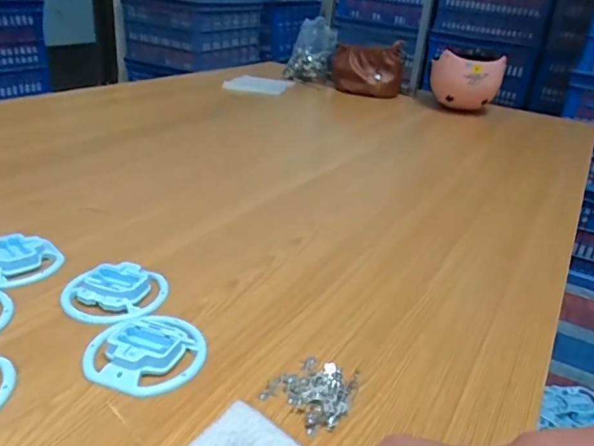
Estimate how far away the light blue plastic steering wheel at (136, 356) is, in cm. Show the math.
Edge pixels: (82, 369), (207, 344)
Real size ≈ 11.7 cm
Size in the image = √((207 − 82)² + (369 − 344)²) = 127 px
Focal length ≈ 500 px
Distance from the camera = focal length × real size / size in the image = 500 × 11.7 / 127 = 46.1 cm
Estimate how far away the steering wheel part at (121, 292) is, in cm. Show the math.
Edge pixels: (60, 305), (165, 278)
Real size ≈ 11.5 cm
Size in the image = √((165 − 60)² + (305 − 278)²) = 108 px
Distance from the camera = focal length × real size / size in the image = 500 × 11.5 / 108 = 53.2 cm
